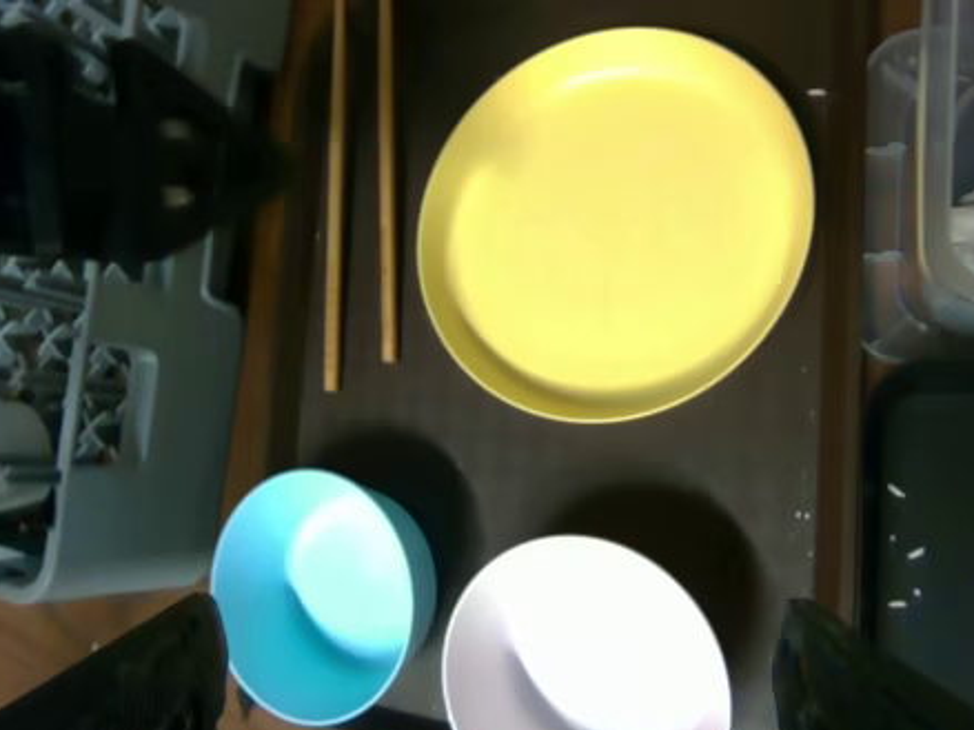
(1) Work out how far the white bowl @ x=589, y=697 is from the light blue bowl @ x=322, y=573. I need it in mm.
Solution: 159
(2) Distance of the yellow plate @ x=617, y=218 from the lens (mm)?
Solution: 347
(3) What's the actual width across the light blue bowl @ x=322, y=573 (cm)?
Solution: 11.5
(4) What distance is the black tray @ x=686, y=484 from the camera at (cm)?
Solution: 32.4
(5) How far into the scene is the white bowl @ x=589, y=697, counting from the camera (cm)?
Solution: 32.2
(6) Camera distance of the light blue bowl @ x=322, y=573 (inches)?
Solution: 15.5
